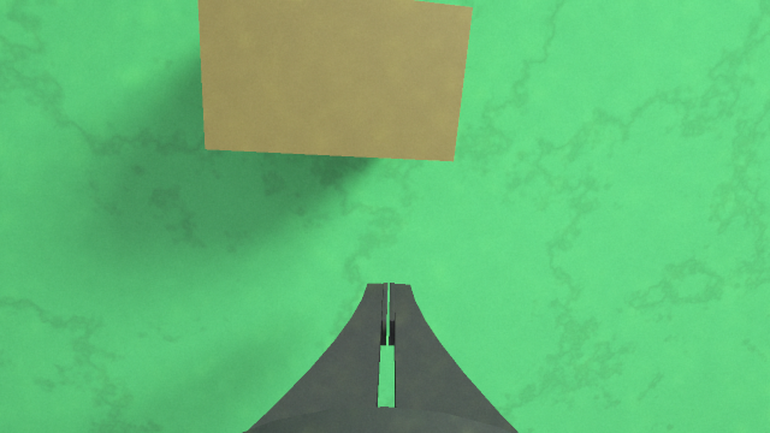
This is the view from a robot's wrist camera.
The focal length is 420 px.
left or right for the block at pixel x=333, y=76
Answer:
Looks like left.
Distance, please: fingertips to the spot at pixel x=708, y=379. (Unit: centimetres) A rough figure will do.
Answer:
Around 20 centimetres to the spot at pixel x=708, y=379.
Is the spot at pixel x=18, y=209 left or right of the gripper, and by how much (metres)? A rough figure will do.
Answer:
Close to 0.13 metres to the left.
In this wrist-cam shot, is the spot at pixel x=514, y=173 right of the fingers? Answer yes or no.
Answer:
yes
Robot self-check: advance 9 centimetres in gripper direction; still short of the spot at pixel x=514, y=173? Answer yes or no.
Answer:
no
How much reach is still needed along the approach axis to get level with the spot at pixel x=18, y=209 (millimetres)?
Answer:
That'd be 11 millimetres.
